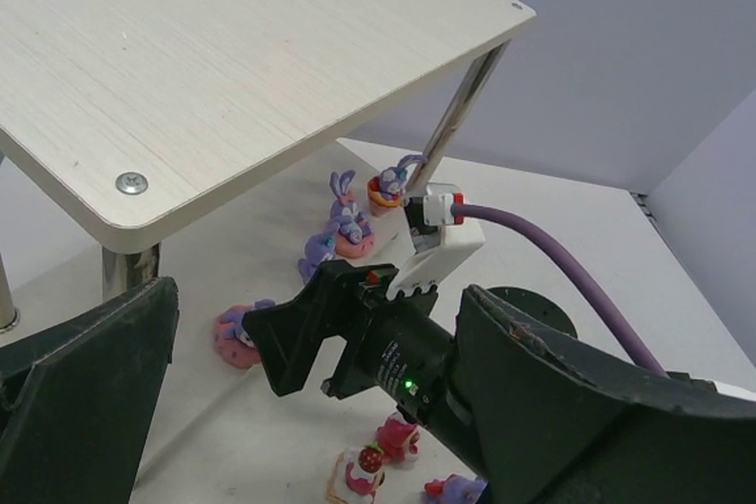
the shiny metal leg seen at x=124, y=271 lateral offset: 8.6 cm left.
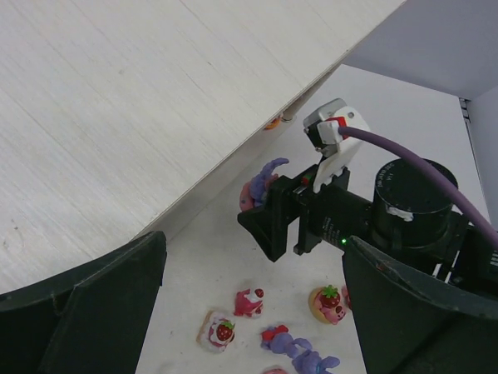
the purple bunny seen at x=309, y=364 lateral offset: 7.1 cm right.
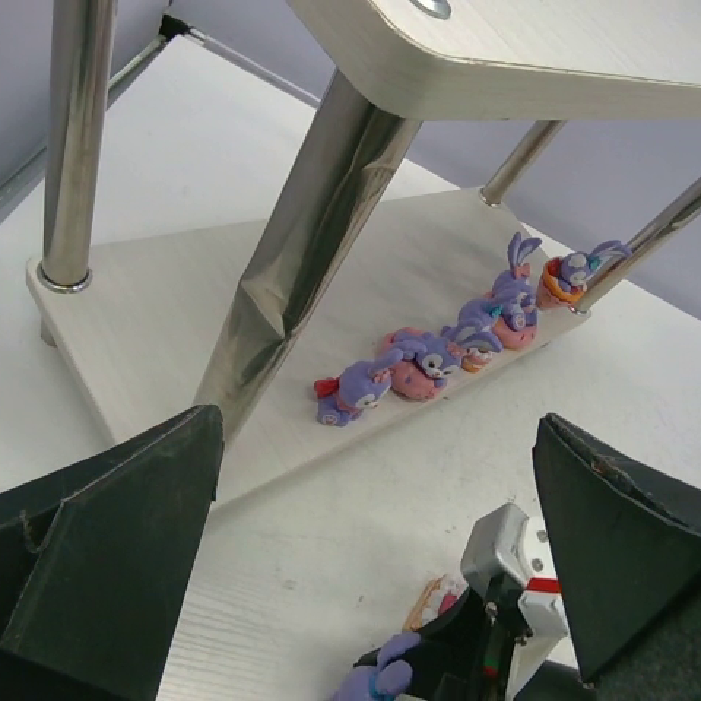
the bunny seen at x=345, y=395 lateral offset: 2.9 cm left.
